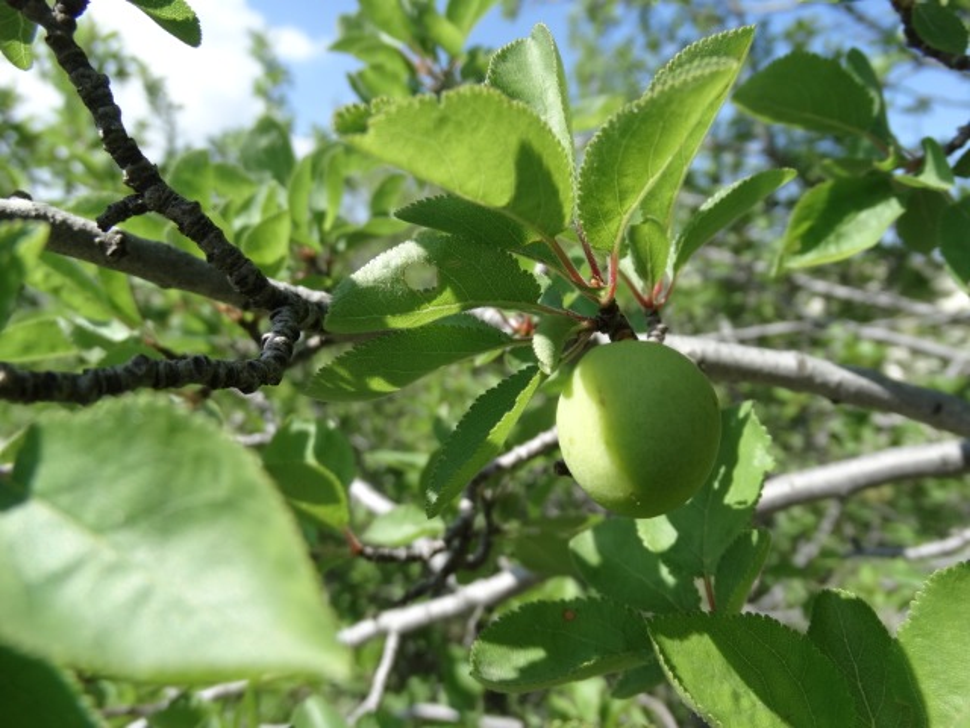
Estimate the real-world distance between the unripe fruit at <638, 428> and the spot at <234, 581>. I need it in cm. A rough figure will do.
8 cm

what is distance of the green leaf at <472, 150> to the camera
I need it in cm. A rough figure will do.
16 cm

Using depth, how far is the green leaf at <472, 150> from the spot at <167, 419>? I need it in cm. A rough figure will do.
7 cm

Estimate how far the spot at <646, 234> lies from the spot at <526, 65> in the physical scene. I need it in cm. A rough figure will do.
4 cm

Depth of the unripe fruit at <638, 428> from the viewer? I need it in cm. A rough figure will do.
17 cm

The spot at <526, 65> and the spot at <234, 581>: which is further from the camera?
The spot at <526, 65>

